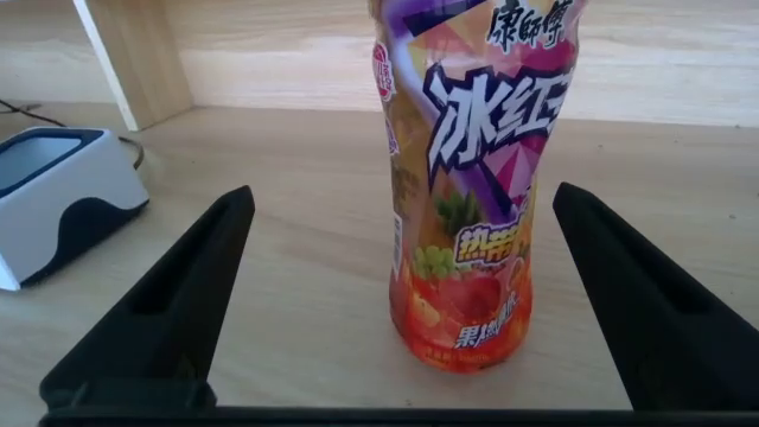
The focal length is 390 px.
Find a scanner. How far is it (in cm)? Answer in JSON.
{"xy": [53, 203], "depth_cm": 24.8}
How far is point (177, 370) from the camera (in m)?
0.072
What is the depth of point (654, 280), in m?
0.084
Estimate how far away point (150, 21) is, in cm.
49.2
